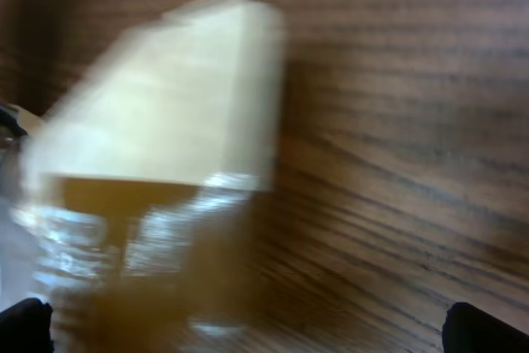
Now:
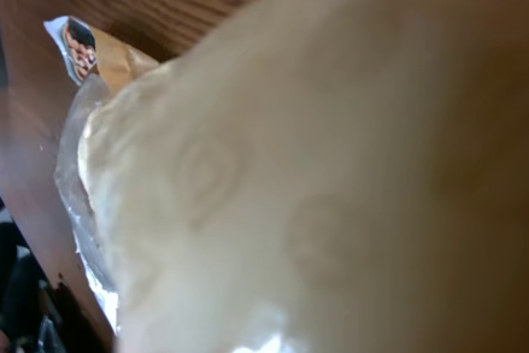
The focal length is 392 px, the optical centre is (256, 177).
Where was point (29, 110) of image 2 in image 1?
out of view
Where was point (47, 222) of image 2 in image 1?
out of view
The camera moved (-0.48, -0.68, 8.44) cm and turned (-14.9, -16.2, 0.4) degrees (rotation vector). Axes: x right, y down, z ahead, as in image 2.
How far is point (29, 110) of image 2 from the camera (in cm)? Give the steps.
Match in image 1: out of view, so can't triangulate
Depth: about 32.2 cm
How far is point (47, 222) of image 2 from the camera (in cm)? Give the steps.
Match in image 1: out of view, so can't triangulate
Depth: about 39.1 cm
